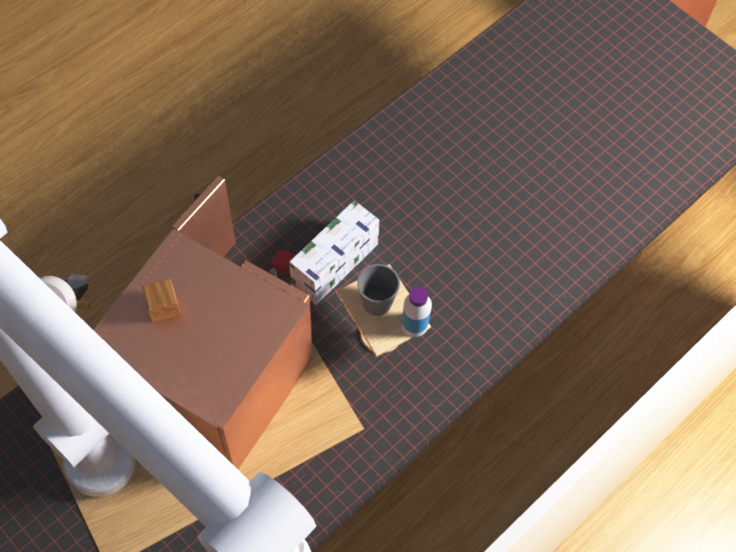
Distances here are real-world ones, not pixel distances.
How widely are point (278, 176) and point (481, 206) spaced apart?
994 millimetres

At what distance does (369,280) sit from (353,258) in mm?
151

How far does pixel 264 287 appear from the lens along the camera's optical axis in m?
1.785

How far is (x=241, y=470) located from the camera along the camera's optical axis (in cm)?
188.0

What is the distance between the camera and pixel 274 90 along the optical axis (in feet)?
10.262

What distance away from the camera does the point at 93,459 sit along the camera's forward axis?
1758 mm

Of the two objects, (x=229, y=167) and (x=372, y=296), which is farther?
(x=229, y=167)

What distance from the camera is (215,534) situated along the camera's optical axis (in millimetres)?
1164

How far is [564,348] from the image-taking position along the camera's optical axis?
279.1cm

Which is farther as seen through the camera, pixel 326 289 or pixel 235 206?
pixel 235 206

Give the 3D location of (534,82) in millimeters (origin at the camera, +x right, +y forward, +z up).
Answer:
(337, 2261, 391)

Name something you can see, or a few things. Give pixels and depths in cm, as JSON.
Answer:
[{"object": "cube", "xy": [283, 261], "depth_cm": 202.8}]

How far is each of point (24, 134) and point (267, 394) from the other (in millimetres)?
1562

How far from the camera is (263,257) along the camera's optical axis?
81.37 inches

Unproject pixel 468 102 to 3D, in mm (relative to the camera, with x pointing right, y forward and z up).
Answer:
(201, 2235, 347)

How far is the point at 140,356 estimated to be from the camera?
172.6cm

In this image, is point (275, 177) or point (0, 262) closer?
point (0, 262)

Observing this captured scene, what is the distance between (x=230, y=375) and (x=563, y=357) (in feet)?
4.174
